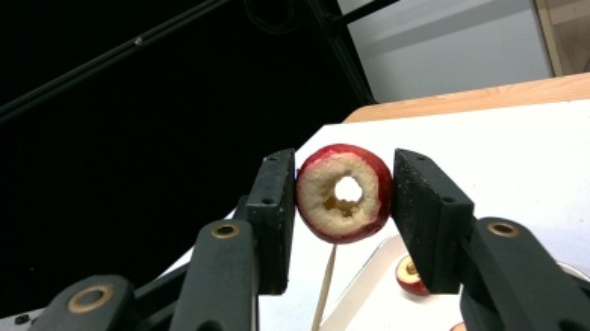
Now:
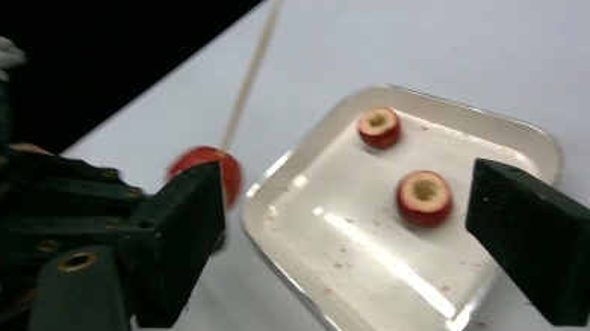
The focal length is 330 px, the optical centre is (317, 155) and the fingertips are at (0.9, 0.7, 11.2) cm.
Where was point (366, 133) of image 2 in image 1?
[403, 281]
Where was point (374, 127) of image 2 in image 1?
[410, 274]
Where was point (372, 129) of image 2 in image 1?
[408, 276]
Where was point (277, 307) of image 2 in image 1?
out of view
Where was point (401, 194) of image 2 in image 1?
out of view
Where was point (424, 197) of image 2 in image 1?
out of view
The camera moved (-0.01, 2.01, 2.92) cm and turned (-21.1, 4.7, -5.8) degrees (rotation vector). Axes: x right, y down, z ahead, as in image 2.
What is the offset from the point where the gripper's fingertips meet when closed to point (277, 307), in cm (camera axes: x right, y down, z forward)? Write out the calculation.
Same point in image 1: out of view, so can't triangulate
Estimated depth ≈ 18.8 cm
Right of the camera = (x - centre x) · depth / focal length = (277 - 317) · 18.8 / 330 = -2.3 cm
Down from the camera = (y - centre y) · depth / focal length = (307 - 155) · 18.8 / 330 = 8.7 cm
From the fingertips = (right, down, depth) - fingertips = (-2.3, 8.7, 18.8) - (0.9, 0.7, 11.2) = (-3.2, 8.0, 7.6) cm
Between the fingers? no
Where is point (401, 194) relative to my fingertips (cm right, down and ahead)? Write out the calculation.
Same point in image 1: out of view, so can't triangulate
Estimated depth ≈ 17.8 cm
Right of the camera = (x - centre x) · depth / focal length = (401 - 317) · 17.8 / 330 = 4.5 cm
Down from the camera = (y - centre y) · depth / focal length = (194 - 155) · 17.8 / 330 = 2.1 cm
From the fingertips = (right, down, depth) - fingertips = (4.5, 2.1, 17.8) - (0.9, 0.7, 11.2) = (3.6, 1.4, 6.6) cm
Between the fingers? no
